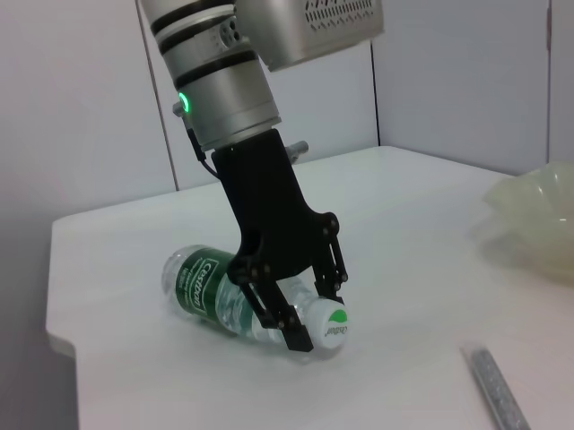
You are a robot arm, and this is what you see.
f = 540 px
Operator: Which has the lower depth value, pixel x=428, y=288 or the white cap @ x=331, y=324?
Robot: the white cap @ x=331, y=324
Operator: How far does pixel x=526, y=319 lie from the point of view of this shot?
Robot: about 0.409 m
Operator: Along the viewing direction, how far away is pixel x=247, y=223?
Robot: about 0.337 m
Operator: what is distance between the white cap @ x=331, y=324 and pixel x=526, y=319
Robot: about 0.156 m
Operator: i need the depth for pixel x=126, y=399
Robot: about 0.379 m
